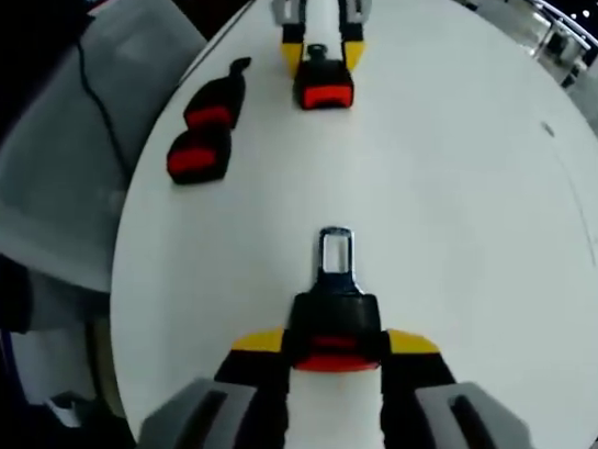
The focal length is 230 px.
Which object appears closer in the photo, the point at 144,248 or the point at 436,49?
the point at 144,248

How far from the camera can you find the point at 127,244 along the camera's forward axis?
167 millimetres

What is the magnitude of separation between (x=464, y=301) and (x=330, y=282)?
4.04 inches

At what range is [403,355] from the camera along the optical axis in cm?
7.5

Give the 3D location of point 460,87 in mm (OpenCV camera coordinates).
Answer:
(218, -198, 225)

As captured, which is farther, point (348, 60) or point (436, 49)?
point (436, 49)

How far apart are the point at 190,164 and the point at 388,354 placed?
0.575 feet

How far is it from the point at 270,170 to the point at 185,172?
0.068 meters

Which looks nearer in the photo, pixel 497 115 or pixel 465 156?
pixel 465 156

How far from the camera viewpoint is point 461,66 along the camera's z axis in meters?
0.253

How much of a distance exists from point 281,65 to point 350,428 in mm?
369

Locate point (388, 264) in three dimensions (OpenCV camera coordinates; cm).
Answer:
(6.0, 2.7, 14.6)

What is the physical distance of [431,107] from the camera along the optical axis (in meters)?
0.205

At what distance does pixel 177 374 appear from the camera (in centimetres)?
12.6

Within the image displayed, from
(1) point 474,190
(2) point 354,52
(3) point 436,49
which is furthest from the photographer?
(3) point 436,49

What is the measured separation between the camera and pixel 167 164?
160 mm

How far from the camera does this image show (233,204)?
0.172 m

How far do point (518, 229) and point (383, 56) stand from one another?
28.2 cm

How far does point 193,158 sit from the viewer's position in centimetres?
15.9

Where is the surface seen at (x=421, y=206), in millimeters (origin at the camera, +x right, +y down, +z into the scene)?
(94, -14, 160)

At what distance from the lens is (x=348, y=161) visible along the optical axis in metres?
0.179

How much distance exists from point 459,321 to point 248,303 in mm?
148

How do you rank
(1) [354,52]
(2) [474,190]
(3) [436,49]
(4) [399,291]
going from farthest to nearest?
1. (3) [436,49]
2. (1) [354,52]
3. (2) [474,190]
4. (4) [399,291]
